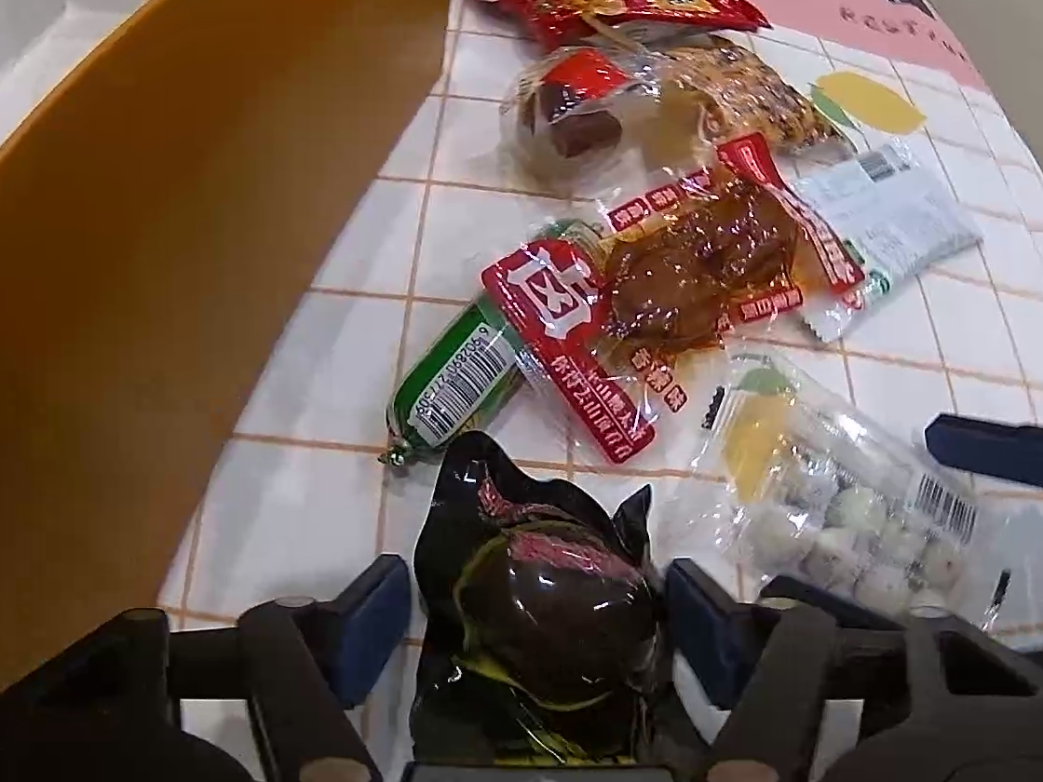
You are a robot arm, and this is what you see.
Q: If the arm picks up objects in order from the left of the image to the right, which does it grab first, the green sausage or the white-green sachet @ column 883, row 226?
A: the green sausage
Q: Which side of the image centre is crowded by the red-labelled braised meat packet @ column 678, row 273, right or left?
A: right
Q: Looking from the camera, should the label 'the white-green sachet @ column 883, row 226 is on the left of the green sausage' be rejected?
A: yes
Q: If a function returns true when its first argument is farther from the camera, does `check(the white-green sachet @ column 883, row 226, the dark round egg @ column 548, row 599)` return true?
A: yes
